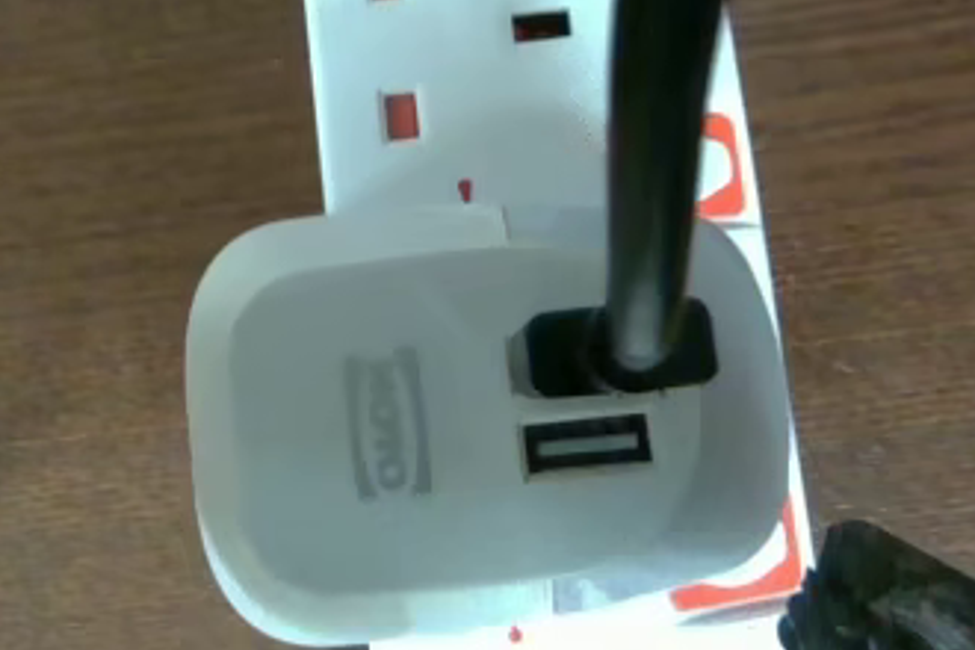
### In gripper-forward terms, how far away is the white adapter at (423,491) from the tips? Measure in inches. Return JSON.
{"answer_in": 0.6}

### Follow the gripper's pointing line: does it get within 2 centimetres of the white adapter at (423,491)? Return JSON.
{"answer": true}

